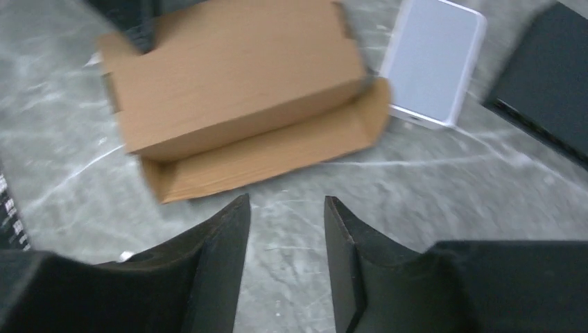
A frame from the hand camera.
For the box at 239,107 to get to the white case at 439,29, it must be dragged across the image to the right.
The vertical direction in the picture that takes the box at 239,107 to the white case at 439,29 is up.
